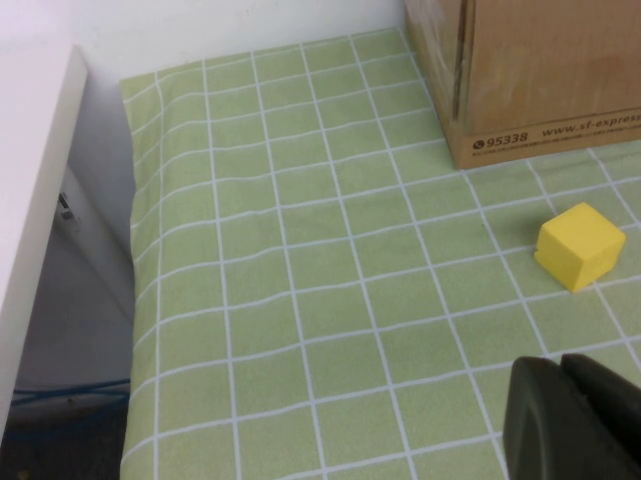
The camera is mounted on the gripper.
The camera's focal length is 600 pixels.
est. distance the yellow cube seen at (x=581, y=246) to point (x=539, y=165) (inches) = 4.5
the yellow cube seen at (x=581, y=246) distance to camera (inches) = 14.7
point (x=249, y=172) distance from viewpoint (inches) = 19.9
distance to point (x=539, y=165) minus distance to point (x=409, y=419) (inches) = 4.5
point (x=229, y=385) depth from viewpoint (inches) = 15.2
point (x=505, y=173) distance to camera (inches) = 18.5
